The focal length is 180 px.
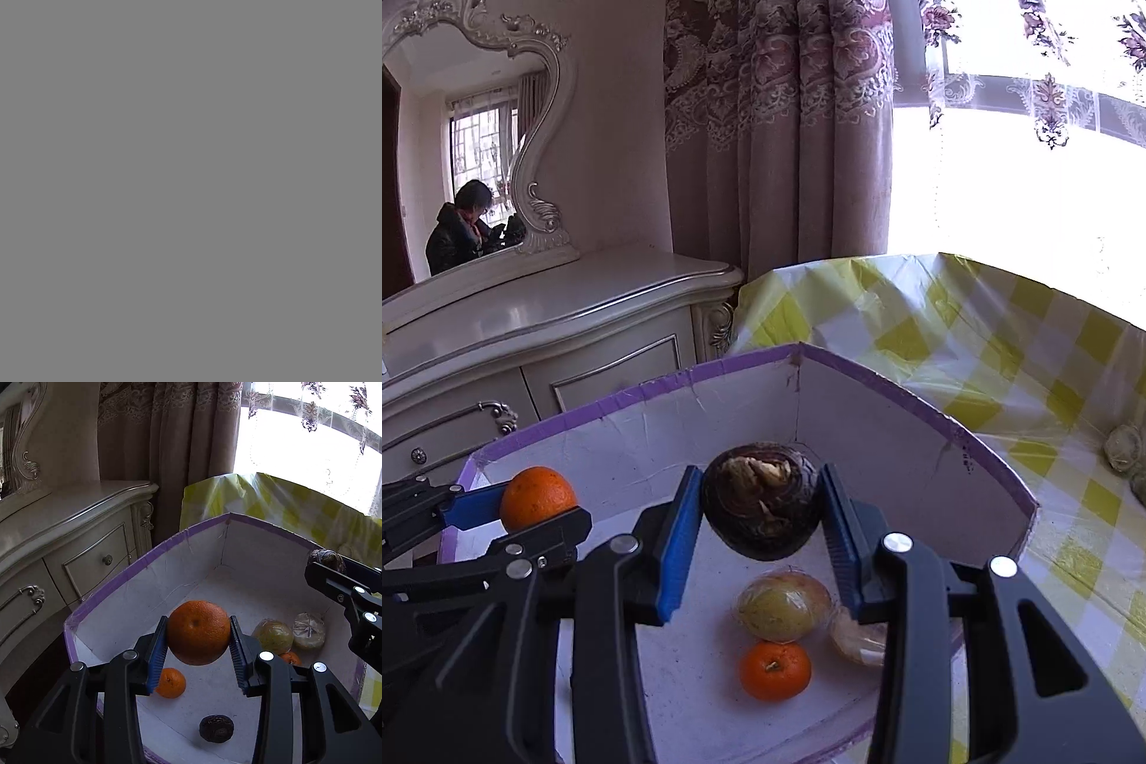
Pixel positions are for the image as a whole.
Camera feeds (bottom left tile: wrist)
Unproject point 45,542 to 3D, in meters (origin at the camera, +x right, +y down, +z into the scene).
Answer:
(-0.263, -0.056, 0.246)

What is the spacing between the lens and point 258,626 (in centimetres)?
23.2

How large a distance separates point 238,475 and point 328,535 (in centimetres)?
37.0

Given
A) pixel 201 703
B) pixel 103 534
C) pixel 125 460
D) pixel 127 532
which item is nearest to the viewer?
pixel 201 703

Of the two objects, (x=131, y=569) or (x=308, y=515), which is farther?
(x=308, y=515)

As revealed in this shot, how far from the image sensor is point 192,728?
0.151m

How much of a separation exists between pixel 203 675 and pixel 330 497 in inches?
23.29

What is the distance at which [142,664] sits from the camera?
0.232 feet

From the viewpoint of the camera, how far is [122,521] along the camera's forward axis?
0.457 meters

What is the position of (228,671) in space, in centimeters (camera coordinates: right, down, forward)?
(4.8, 12.9, 20.9)

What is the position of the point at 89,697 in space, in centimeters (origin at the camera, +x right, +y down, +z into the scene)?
(-4.5, 5.4, 5.6)

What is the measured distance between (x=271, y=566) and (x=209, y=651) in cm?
26.1

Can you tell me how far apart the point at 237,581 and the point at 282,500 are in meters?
0.336

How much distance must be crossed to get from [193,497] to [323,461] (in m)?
0.506

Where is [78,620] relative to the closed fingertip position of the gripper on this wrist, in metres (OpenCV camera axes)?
(-0.109, 0.004, 0.007)

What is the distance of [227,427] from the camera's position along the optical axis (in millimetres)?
350

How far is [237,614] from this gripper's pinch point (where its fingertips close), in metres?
0.166

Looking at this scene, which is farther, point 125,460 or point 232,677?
point 125,460

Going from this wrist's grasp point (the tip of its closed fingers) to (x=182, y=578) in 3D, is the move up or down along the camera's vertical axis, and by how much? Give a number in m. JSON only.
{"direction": "up", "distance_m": 0.030}

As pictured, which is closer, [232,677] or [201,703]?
[201,703]

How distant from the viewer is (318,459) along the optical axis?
1.313 feet

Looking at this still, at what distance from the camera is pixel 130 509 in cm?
47.4

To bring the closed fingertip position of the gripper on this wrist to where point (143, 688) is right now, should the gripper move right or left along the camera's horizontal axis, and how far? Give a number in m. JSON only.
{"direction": "left", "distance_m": 0.025}

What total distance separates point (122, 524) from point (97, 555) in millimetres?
113

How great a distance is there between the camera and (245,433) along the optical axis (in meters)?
0.467

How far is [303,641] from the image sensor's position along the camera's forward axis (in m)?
0.208

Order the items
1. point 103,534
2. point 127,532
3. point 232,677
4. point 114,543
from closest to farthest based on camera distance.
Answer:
point 232,677 → point 103,534 → point 114,543 → point 127,532
